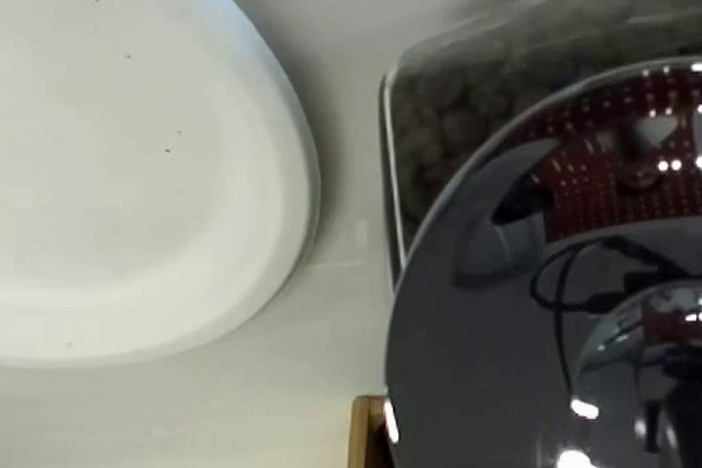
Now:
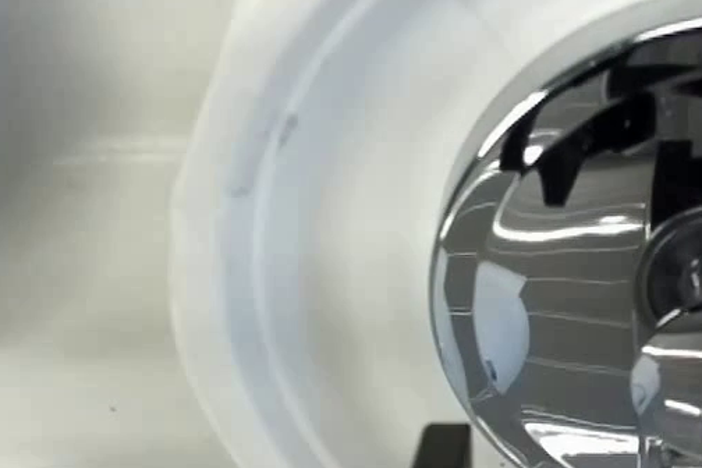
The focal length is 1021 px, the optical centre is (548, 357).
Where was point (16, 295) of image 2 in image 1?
out of view
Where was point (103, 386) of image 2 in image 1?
out of view
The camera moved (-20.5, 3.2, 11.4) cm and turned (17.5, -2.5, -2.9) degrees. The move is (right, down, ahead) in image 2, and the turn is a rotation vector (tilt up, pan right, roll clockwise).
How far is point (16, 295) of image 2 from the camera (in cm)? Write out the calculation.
Match in image 1: out of view, so can't triangulate
Depth by eye ≈ 23.8 cm
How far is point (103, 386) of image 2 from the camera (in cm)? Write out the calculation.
Match in image 1: out of view, so can't triangulate
Depth by eye ≈ 25.4 cm
